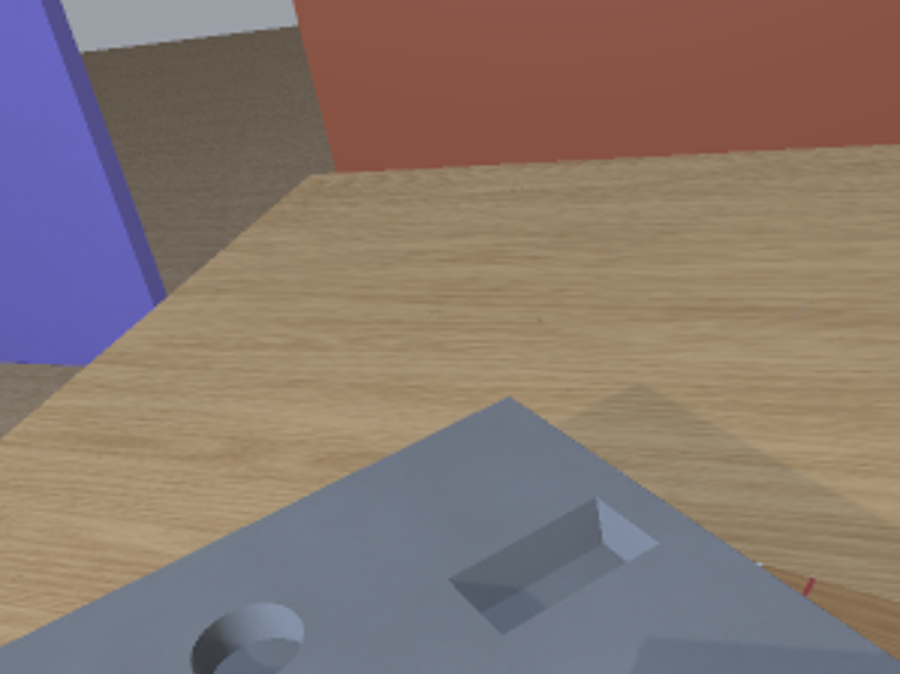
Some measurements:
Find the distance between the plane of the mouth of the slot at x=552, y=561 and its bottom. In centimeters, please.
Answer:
~1.3 cm
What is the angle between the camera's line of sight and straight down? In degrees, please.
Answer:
~62 deg
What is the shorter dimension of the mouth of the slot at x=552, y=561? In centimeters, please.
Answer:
~2.0 cm
